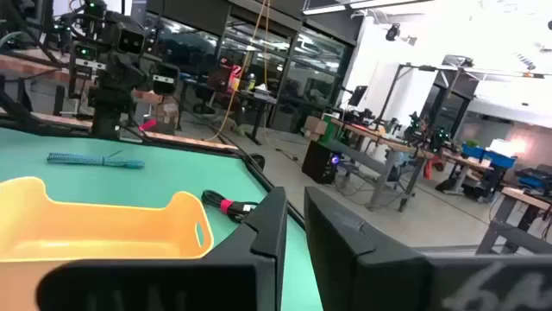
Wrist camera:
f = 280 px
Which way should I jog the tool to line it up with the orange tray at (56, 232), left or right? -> left
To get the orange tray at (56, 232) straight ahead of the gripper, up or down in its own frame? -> down
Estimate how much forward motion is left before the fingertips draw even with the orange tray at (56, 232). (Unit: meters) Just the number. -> 0.179
